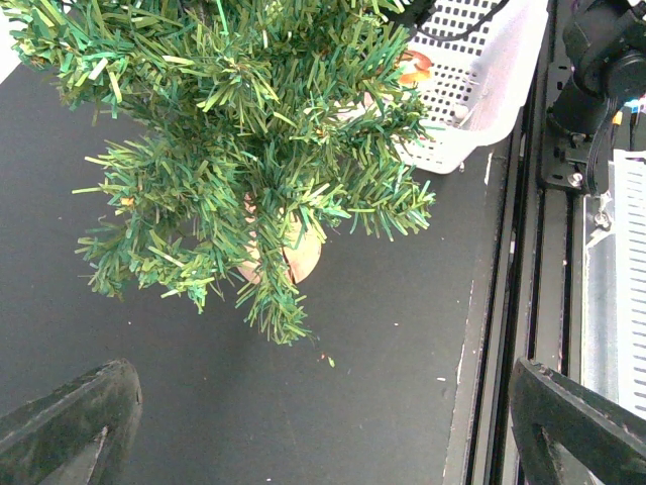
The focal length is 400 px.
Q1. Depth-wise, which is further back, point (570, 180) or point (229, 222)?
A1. Point (570, 180)

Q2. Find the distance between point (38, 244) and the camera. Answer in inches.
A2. 17.5 in

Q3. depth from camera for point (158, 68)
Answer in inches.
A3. 5.6 in

